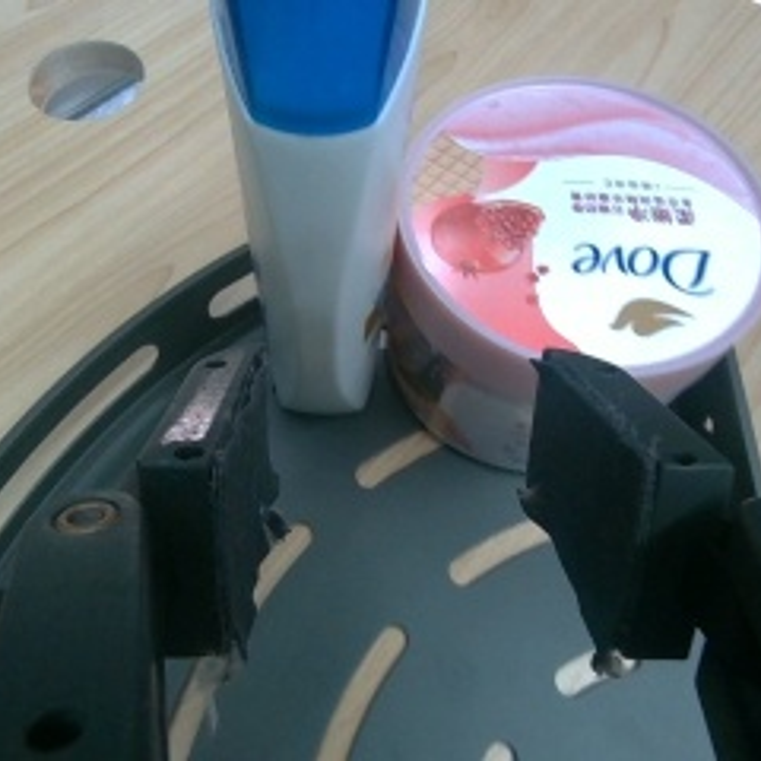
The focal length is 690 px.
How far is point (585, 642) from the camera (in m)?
0.194
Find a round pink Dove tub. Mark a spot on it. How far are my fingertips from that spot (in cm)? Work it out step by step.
Where the fingertips would meet: pixel (398, 426), depth ≈ 11.4 cm
Round pink Dove tub: pixel (588, 229), depth ≈ 17.1 cm
Forward = object depth − fingertip depth = 17.1 − 11.4 = 5.7 cm
Right of the fingertips ≈ 5.2 cm
Down from the fingertips ≈ -4.5 cm
Total distance = √(forward² + right² + down²) = √(5.7² + 5.2² + (-4.5)²) = 8.9 cm
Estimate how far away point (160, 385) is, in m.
0.225
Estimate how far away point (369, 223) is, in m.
0.127
